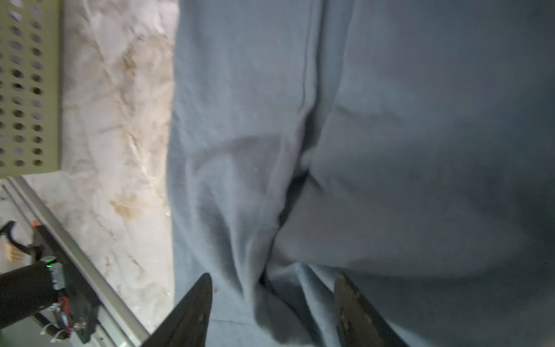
The spot at (158, 82): how much farther than the spot at (412, 106)?
8.5cm

i need the depth for the spot at (378, 138)
10.2cm

Give me the depth of the spot at (375, 139).
10.2cm

Which of the spot at (90, 216) or the spot at (157, 272) is the shorter distance from the camera?
the spot at (157, 272)

Where along the depth axis is the spot at (135, 234), counting from the camera?
21.2cm

